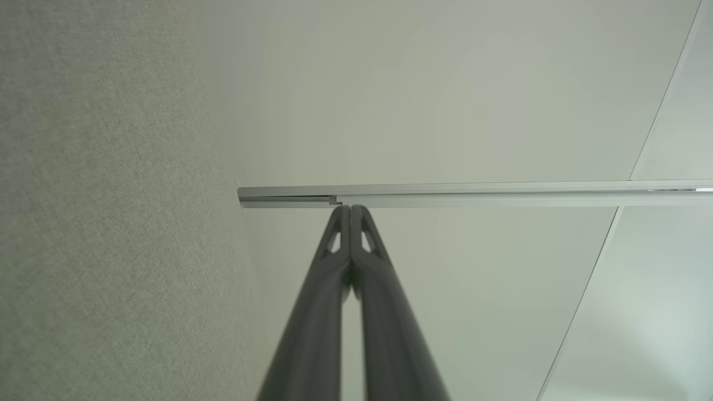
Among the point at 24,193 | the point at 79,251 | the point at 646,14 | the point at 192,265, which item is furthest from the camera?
the point at 646,14

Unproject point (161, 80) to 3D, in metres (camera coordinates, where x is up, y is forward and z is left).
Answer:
(0.096, 0.231, 0.157)

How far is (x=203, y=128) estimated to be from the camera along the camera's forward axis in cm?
29.4

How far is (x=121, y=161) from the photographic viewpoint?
7.51 inches

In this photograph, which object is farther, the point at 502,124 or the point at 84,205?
the point at 502,124

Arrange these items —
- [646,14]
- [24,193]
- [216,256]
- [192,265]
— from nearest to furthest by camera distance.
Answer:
1. [24,193]
2. [192,265]
3. [216,256]
4. [646,14]

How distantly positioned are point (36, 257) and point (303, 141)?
577 millimetres

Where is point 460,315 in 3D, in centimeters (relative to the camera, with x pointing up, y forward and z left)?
(-35.5, 91.2, -32.0)

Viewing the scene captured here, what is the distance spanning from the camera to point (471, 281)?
86.3 centimetres

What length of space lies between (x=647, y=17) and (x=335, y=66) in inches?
26.03

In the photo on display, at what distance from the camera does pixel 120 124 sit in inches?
7.46

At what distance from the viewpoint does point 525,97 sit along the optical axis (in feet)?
2.10

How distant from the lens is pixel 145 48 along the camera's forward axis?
8.41 inches

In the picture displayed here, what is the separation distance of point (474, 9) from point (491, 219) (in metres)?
0.50

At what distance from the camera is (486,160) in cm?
70.2

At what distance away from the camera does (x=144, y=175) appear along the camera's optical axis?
0.21m

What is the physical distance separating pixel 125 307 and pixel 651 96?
3.239 ft

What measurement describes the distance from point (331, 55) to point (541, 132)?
0.51m

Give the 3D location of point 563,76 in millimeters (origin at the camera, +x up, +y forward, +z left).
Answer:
(269, 619, -447)

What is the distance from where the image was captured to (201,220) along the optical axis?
28.7 cm

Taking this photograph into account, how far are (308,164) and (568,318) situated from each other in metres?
0.89

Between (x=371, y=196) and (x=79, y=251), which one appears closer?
(x=79, y=251)
